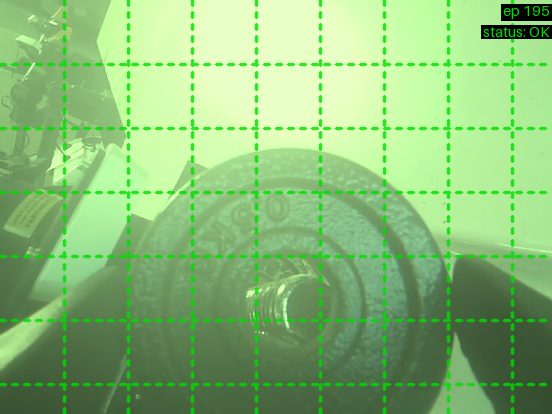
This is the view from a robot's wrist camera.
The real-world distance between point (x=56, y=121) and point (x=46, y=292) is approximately 1373 millimeters.
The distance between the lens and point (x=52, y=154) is 1446 millimeters.
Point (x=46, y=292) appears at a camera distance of 174 millimeters.
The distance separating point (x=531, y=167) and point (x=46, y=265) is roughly 228 millimeters.
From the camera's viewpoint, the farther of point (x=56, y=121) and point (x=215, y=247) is point (x=56, y=121).
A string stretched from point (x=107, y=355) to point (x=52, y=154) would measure 1525 millimeters.
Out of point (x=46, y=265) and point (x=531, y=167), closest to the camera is point (x=46, y=265).
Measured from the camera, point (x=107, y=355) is 106 millimeters away.
